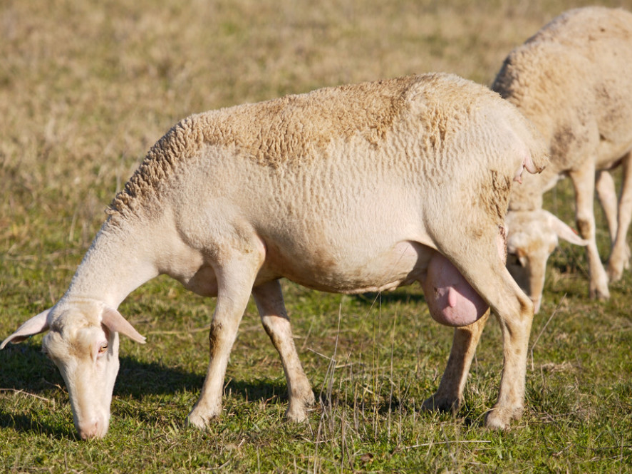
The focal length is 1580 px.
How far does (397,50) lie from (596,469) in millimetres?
20166

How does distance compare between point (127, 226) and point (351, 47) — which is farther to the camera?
point (351, 47)

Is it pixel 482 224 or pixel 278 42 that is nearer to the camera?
pixel 482 224

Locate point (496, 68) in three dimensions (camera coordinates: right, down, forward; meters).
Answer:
(3.01, -2.81, 26.37)

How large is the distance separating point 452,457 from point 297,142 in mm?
2102

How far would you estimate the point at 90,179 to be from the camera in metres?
17.1

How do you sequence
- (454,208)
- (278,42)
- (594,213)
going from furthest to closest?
(278,42), (594,213), (454,208)

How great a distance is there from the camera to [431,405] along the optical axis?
938 cm

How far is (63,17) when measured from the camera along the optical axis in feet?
89.0

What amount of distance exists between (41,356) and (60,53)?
13872mm

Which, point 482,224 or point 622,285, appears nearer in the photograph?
point 482,224

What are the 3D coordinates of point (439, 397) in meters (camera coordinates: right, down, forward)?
(0.73, 0.95, 9.35)

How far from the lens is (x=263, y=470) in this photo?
25.0 feet

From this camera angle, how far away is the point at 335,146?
27.9 feet

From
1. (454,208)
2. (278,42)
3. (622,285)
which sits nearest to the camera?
(454,208)

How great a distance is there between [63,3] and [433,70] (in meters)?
6.94

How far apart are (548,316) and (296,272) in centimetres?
460

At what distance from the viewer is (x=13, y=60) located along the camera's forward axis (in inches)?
923

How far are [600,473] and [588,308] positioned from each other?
606cm

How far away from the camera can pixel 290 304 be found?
44.1ft

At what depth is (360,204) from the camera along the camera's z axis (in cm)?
834

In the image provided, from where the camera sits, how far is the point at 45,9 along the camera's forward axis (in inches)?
1078

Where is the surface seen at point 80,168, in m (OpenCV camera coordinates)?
(-2.63, -0.76, 17.68)
